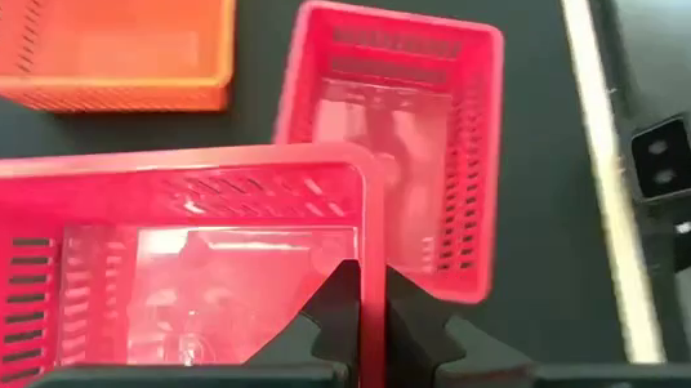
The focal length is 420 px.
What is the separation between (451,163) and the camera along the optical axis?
260mm

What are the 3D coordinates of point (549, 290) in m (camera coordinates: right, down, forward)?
(0.126, 0.060, 0.261)

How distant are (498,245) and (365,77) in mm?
136

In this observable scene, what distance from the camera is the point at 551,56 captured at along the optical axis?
0.302m

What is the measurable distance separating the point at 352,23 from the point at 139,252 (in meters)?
0.162

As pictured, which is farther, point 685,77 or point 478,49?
point 685,77

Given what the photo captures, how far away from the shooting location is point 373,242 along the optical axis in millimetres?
82

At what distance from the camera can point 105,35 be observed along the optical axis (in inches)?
11.03

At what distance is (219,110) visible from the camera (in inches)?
10.63

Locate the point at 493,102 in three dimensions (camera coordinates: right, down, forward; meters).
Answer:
(0.078, -0.048, 0.225)

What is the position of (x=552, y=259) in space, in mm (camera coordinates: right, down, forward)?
(130, 42, 266)

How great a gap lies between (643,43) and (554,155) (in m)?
0.112

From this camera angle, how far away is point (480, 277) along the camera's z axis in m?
0.203

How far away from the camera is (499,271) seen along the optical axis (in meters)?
0.263

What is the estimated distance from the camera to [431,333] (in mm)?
67

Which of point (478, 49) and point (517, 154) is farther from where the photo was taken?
point (517, 154)

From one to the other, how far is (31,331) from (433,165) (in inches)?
8.94

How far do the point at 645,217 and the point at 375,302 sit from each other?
0.843 feet

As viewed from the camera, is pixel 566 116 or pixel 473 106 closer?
pixel 473 106

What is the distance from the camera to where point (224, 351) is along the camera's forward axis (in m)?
0.155
